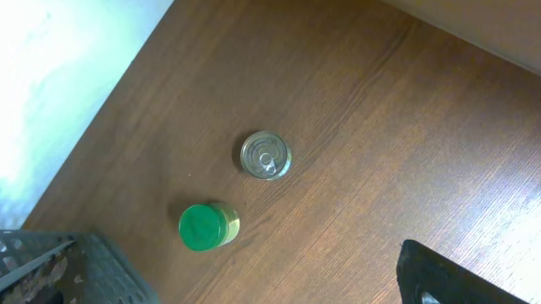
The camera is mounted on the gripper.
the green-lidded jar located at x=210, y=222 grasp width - 6 centimeters.
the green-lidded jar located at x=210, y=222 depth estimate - 42 centimeters.
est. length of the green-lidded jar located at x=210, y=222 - 10 centimeters.
